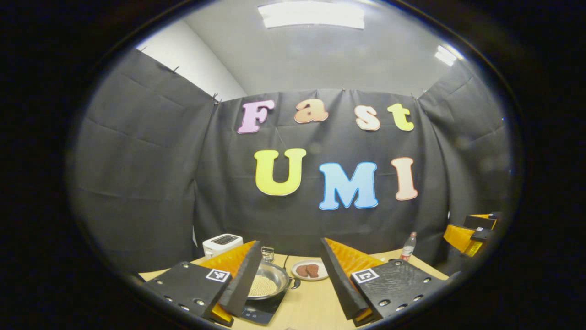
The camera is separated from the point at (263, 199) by 91.5 centimeters.
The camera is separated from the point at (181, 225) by 73.8 centimeters.
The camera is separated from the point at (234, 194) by 94.5 centimeters.
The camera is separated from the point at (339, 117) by 100.4 centimeters.
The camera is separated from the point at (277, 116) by 109.2 centimeters.
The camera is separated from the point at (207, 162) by 103.7 centimeters.
